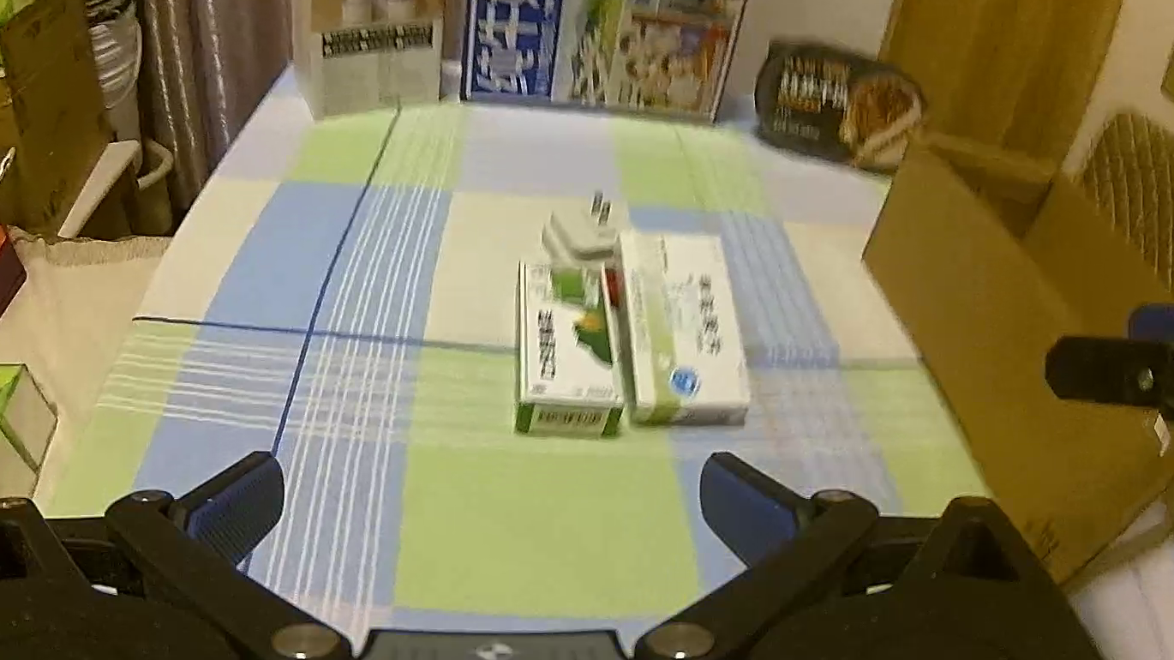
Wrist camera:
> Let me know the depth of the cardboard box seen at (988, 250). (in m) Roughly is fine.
0.33 m
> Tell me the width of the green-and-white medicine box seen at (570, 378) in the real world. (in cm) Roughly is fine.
5 cm
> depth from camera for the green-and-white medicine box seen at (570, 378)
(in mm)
339 mm
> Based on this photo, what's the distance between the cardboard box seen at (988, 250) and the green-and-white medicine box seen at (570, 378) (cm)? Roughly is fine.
30 cm
